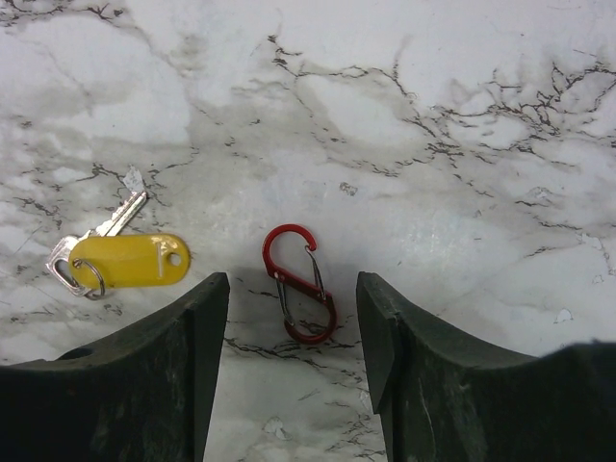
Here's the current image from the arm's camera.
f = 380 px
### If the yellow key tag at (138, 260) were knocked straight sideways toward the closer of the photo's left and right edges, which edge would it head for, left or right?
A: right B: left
B: left

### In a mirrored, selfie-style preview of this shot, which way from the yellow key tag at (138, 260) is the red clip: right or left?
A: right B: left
B: left

